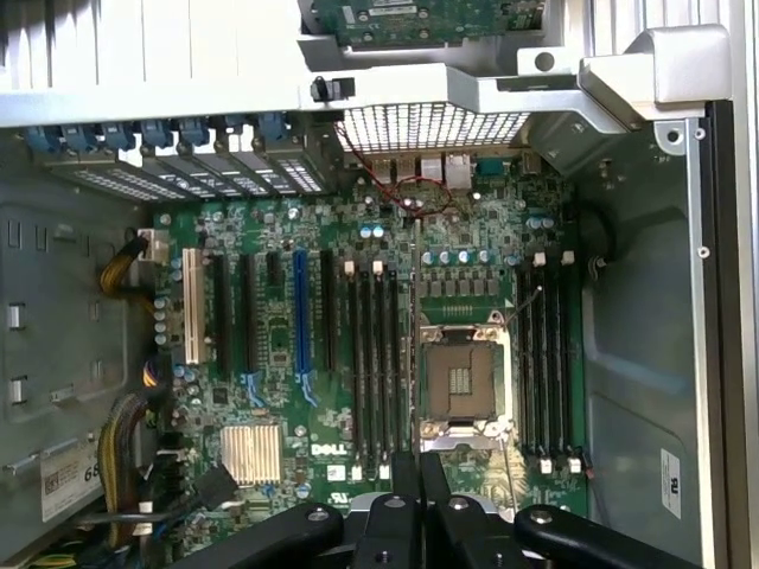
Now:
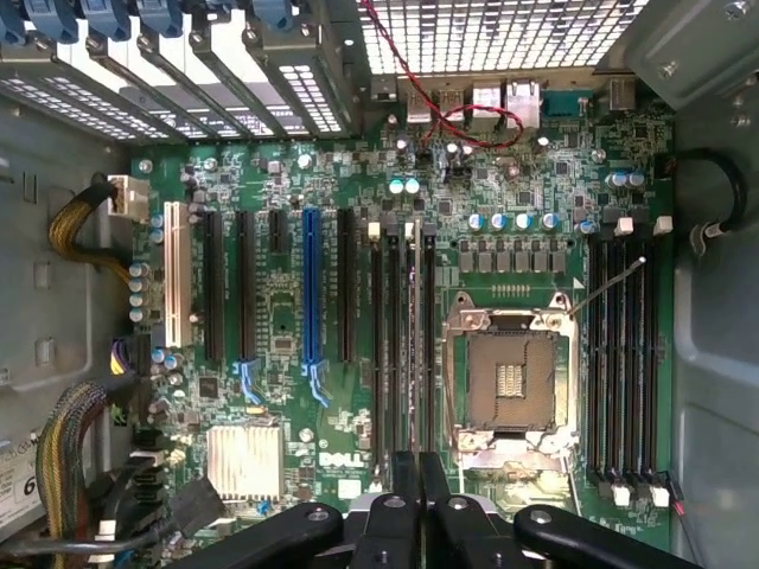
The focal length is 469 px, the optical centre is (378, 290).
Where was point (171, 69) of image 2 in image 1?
[198, 162]
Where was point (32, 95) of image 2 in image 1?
[91, 178]
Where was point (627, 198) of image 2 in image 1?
[543, 236]
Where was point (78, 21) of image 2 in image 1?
[135, 135]
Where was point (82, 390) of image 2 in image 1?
[129, 398]
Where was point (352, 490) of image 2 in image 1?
[338, 473]
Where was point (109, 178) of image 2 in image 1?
[139, 232]
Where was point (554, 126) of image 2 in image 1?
[486, 182]
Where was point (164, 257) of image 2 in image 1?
[183, 292]
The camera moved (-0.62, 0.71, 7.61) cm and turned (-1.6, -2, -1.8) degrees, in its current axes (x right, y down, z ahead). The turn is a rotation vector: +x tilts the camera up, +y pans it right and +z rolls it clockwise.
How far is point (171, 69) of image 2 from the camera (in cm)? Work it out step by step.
Match in image 1: (198, 162)
Lens distortion: small
Corrected for the turn = (198, 162) rotated by (1.6, 2, 1.8) degrees = (219, 144)
Disparity in y = 144 - 69 = 75 px
Pixels from centre = 144 - 290 = -146 px
Depth = (focal length * move down - pixels from centre * move ahead) / disparity = (469 * 0.71 - (-146) * 7.61) / 75 = (332.99 - (-1111.06)) / 75 = 1444.05 / 75 = 19.3 cm
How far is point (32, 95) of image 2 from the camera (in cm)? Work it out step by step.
Match in image 1: (91, 178)
Lens distortion: small
Corrected for the turn = (91, 178) rotated by (1.6, 2, 1.8) degrees = (115, 158)
Disparity in x = 115 - 32 = 83 px
Pixels from centre = 115 - 378 = -263 px
Depth = (focal length * move right - pixels from centre * move ahead) / disparity = (469 * (-0.62) - (-263) * 7.61) / 83 = (-290.78 - (-2001.43)) / 83 = 1710.65 / 83 = 20.6 cm
